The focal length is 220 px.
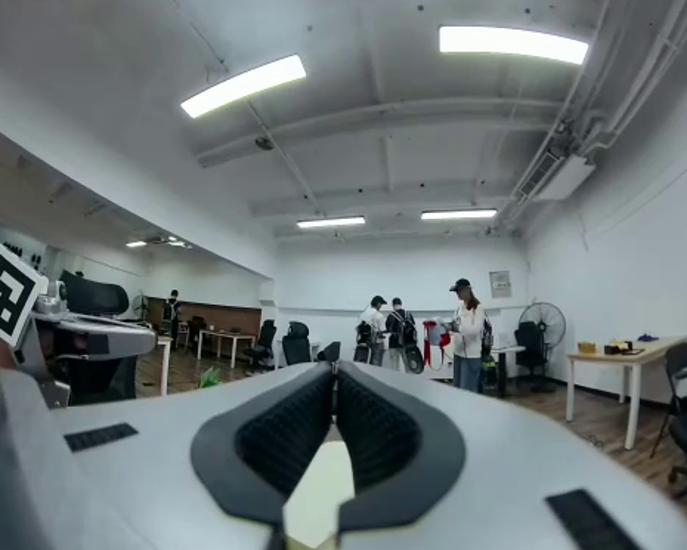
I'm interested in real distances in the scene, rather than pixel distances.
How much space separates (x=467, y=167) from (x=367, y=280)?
2.810 meters

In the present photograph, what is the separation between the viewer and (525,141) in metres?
2.206

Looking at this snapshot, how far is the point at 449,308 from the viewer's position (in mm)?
4129

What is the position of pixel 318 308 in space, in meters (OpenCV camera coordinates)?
(-0.542, 0.729, 4.823)

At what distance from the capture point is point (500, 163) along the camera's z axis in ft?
8.808

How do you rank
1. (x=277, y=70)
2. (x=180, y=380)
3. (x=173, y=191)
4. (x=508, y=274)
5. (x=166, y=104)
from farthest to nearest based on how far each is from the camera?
(x=508, y=274) → (x=180, y=380) → (x=173, y=191) → (x=166, y=104) → (x=277, y=70)

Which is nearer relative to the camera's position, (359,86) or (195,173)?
(359,86)

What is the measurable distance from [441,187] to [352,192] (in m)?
1.540

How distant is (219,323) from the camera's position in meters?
5.333

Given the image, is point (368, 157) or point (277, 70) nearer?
point (277, 70)

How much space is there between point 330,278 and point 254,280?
1895 mm

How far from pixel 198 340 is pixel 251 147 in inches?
186.63

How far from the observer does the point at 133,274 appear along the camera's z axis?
4961 mm

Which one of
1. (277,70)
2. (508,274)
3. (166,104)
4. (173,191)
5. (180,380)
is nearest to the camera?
(277,70)

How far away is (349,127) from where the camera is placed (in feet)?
7.707

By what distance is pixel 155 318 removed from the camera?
5.312m

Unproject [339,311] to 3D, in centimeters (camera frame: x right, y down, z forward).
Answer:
(-9.1, 77.2, 472.5)

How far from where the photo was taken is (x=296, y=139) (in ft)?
8.267

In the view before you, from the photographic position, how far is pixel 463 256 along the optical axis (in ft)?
13.791

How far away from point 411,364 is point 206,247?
375.6 cm

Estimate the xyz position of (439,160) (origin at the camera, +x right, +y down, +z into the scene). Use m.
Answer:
(1.411, -1.636, 2.850)

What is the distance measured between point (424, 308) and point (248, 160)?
4.109m

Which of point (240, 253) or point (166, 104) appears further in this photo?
point (240, 253)
